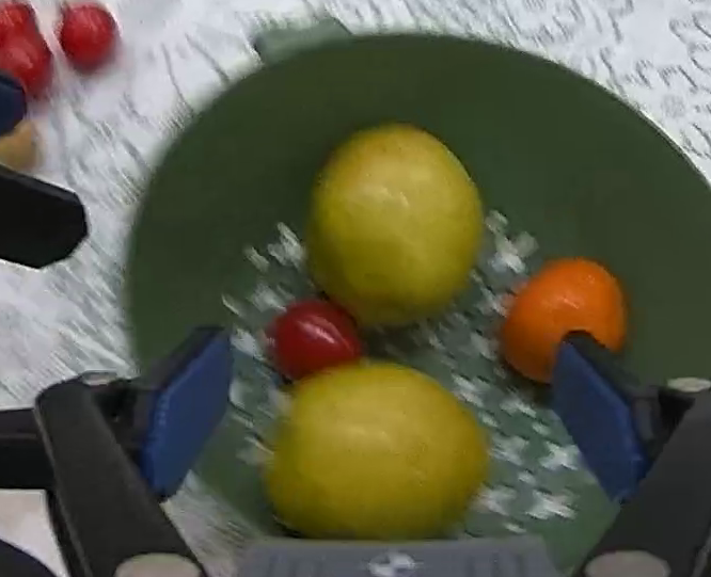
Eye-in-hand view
Please tell me the depth of the red tomato at (314, 336) as seen from the camera. (in m)

0.271

How far does the spot at pixel (696, 374) lie from the point of view of this shot in m?

0.253

Judging from the image, how far is the green colander bowl at (685, 185) from the spot at pixel (571, 266) in m?

0.050

quick q: the green colander bowl at (685, 185) under 0.2 m from the cam? Yes or no?

No.

Find the distance between the spot at pixel (297, 397) and the red tomato at (314, 336). (in m)

0.034

please estimate depth for the spot at pixel (297, 397)
(in m)

0.242

Which is the more faraway one, the spot at pixel (82, 127) or the spot at pixel (204, 142)?

spot at pixel (82, 127)

Tell me how far it is between the spot at pixel (82, 127) and the spot at pixel (299, 358). (in m)

0.150

